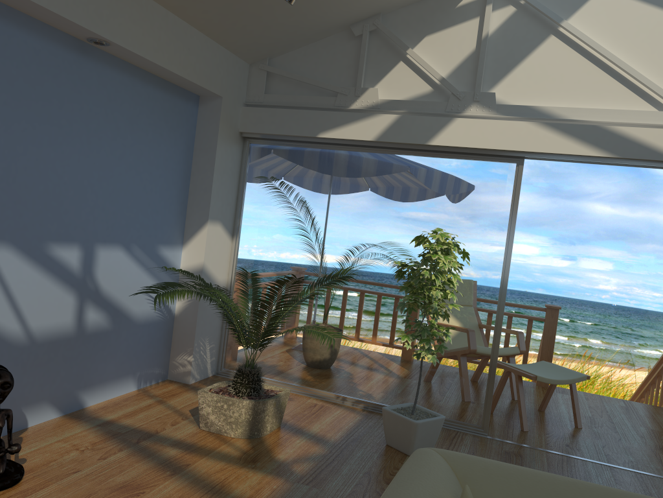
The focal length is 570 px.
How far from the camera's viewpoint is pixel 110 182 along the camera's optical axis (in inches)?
142

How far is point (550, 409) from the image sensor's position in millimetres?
4969

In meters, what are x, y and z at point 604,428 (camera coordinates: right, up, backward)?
(2.19, -1.44, -4.61)

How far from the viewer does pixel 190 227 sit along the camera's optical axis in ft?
14.5

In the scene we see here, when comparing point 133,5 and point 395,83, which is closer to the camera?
point 133,5

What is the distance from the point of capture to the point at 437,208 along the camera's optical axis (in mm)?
4212

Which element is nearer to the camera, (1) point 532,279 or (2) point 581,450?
(2) point 581,450

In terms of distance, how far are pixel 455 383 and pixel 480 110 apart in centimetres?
196

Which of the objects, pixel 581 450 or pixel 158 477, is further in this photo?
pixel 581 450

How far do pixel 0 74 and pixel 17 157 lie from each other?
41 cm

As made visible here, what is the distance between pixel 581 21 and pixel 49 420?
423cm

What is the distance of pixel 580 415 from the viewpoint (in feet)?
15.0

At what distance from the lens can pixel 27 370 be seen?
3180 mm

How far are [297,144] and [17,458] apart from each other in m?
2.84

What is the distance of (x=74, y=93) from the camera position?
3.24 metres

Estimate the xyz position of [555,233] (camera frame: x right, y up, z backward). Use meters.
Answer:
(3.91, 0.27, -10.04)

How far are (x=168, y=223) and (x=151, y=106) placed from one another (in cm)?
85

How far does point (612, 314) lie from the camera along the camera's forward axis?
973 centimetres

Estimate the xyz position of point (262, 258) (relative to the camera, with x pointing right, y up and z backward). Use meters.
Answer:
(-0.56, -0.08, -4.68)

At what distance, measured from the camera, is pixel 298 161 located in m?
4.58

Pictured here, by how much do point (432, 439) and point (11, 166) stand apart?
285 cm

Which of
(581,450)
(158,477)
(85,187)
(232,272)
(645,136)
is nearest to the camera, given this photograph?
(158,477)

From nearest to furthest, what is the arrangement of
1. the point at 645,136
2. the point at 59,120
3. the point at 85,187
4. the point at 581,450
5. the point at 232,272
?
the point at 59,120 < the point at 85,187 < the point at 645,136 < the point at 581,450 < the point at 232,272
